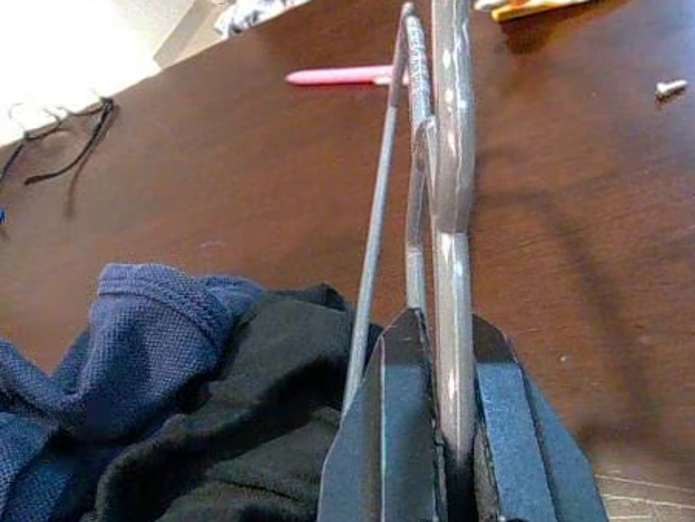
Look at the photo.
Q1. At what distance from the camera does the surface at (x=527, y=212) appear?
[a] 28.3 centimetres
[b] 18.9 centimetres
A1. [a] 28.3 centimetres

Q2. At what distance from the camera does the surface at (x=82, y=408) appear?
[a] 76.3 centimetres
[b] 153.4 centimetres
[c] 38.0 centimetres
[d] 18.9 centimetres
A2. [d] 18.9 centimetres

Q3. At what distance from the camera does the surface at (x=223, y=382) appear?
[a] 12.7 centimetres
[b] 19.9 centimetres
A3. [b] 19.9 centimetres

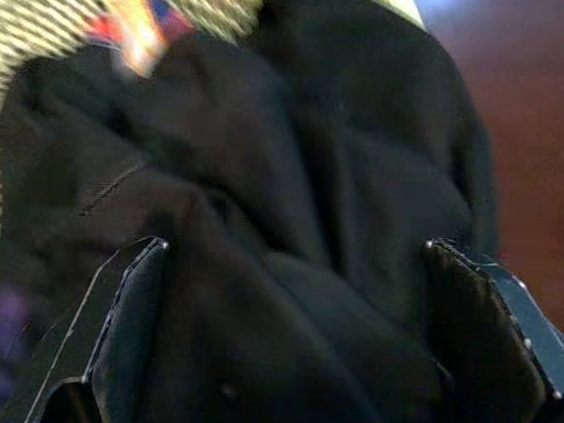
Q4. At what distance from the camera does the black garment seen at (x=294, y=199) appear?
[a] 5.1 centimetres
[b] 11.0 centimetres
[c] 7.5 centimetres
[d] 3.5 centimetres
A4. [b] 11.0 centimetres

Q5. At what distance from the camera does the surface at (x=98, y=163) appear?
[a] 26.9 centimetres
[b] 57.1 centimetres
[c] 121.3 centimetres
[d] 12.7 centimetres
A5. [d] 12.7 centimetres

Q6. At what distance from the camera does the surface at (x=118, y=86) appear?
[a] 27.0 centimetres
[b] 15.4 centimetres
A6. [b] 15.4 centimetres

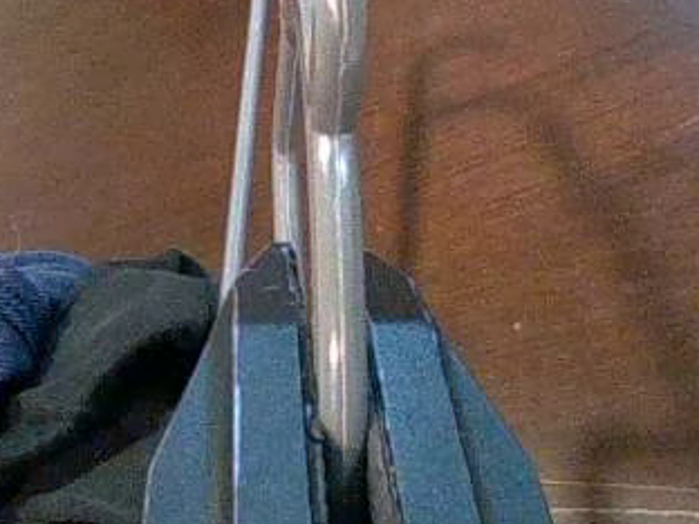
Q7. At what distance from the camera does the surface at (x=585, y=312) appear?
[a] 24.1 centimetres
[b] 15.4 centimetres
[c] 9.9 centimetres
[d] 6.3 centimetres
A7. [a] 24.1 centimetres

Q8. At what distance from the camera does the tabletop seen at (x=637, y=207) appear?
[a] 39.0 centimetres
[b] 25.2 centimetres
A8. [b] 25.2 centimetres

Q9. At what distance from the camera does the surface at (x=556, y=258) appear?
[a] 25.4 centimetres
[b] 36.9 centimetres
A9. [a] 25.4 centimetres

